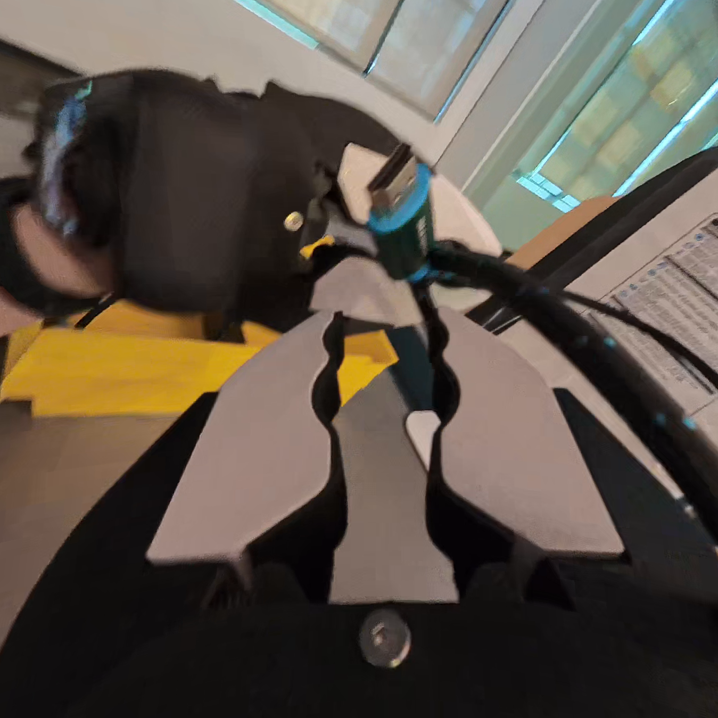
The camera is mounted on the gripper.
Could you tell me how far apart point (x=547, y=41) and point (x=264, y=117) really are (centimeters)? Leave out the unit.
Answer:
361.6
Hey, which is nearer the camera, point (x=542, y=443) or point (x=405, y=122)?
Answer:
point (x=542, y=443)
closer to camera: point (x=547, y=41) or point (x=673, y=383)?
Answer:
point (x=673, y=383)
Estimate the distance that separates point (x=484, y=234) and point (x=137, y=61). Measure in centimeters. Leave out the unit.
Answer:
288.6
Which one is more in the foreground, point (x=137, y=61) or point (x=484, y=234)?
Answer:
point (x=484, y=234)
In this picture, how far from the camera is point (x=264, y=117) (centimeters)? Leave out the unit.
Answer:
14.5
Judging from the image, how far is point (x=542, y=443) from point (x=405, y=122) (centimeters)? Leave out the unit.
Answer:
356.9
